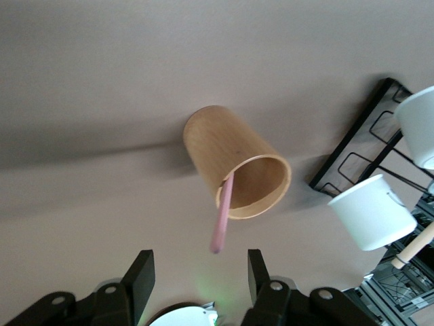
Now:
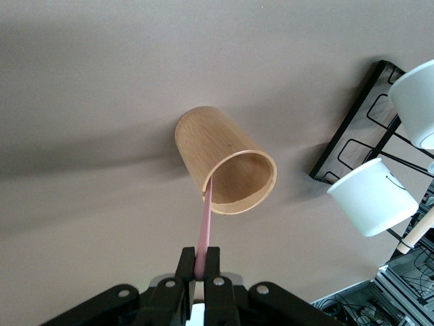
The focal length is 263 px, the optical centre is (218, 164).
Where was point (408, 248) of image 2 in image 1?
[403, 263]
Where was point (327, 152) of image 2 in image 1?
[329, 164]
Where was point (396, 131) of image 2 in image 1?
[396, 147]
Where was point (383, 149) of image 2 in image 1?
[381, 164]
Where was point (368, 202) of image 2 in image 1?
[368, 217]
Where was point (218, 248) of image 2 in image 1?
on the gripper
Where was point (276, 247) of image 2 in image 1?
[269, 253]
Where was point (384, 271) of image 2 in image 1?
[368, 279]
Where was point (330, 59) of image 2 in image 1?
[341, 73]
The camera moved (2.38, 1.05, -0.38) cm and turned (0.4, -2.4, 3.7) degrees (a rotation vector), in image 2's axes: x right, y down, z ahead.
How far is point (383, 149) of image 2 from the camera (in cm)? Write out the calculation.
Match in image 1: (381, 164)
Lens distortion: small
Without the rotation = (381, 164) rotated by (-0.4, 2.4, -3.7) degrees = (396, 155)
Shift in x = 396 - 383 = 13 px
Pixels from centre = 396 - 218 = 178 px
Depth = (focal length * move right - pixels from centre * move ahead) / shift = (263 * 2.38 - 178 * (-0.38)) / 13 = (625.94 - (-67.64)) / 13 = 693.58 / 13 = 53.4 cm
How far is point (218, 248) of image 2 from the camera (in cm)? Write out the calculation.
Match in image 1: it moves with the camera, so can't triangulate
Depth ~ 15.4 cm
